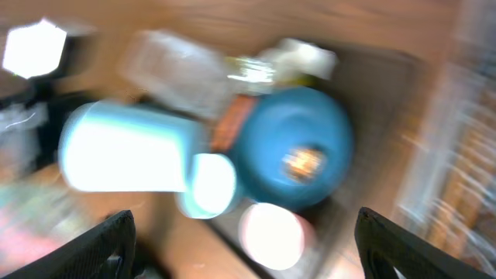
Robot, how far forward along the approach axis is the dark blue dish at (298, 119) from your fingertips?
35.5 centimetres
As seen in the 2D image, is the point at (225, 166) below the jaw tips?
no
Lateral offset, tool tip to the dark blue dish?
9.3 centimetres right
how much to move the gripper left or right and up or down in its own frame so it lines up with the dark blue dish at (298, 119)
9.3 centimetres right; 8.7 centimetres down
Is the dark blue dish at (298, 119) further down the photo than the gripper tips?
no
